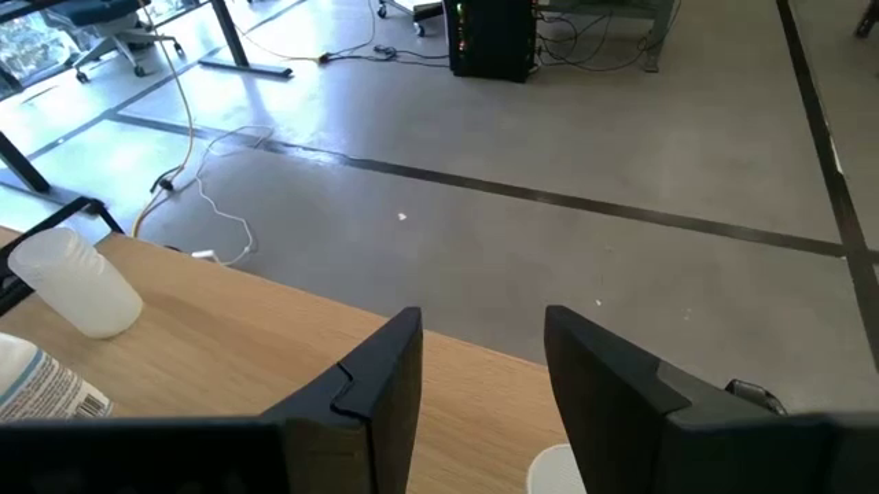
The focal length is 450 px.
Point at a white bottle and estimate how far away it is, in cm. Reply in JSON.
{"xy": [56, 262], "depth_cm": 22.0}
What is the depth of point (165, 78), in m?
2.86
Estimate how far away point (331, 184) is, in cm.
198.6
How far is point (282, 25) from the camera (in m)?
3.39
